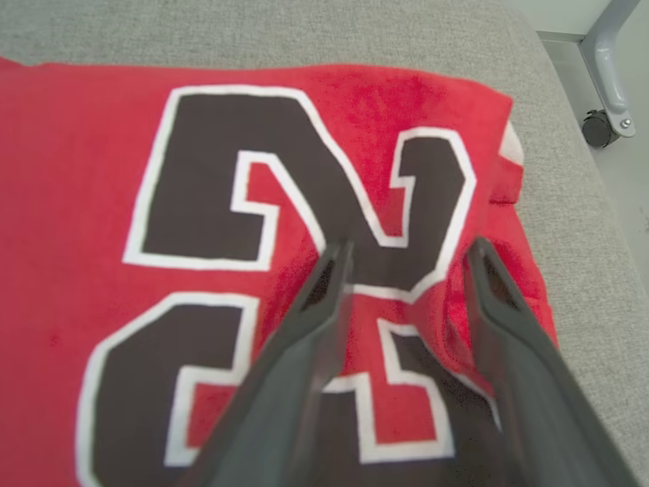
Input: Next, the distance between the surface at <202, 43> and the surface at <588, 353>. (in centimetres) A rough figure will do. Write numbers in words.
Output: Twenty-two centimetres.
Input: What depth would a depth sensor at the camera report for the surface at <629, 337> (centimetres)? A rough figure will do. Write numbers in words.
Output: Eighteen centimetres.
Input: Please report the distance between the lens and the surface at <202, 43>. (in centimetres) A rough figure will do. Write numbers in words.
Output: Twenty-one centimetres.
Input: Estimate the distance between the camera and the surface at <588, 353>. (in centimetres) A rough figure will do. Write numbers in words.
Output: Eighteen centimetres.
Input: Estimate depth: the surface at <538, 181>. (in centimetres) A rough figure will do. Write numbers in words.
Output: Twenty centimetres.
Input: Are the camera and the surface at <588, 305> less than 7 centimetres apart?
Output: No.
